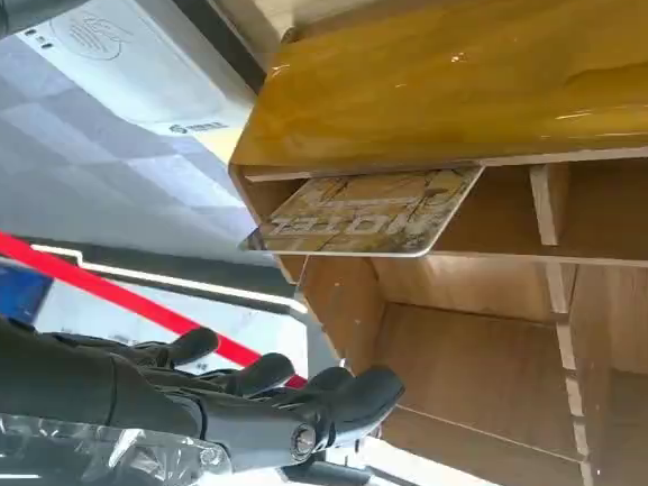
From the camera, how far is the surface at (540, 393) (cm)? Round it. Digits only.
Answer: 21
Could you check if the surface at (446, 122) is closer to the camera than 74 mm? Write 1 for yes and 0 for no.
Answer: 0
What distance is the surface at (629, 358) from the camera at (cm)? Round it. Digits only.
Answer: 22
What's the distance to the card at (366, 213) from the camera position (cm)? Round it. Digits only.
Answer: 12
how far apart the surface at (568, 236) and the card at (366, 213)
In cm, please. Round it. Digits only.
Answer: 6
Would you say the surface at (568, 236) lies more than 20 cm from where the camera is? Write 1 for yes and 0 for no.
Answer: 0
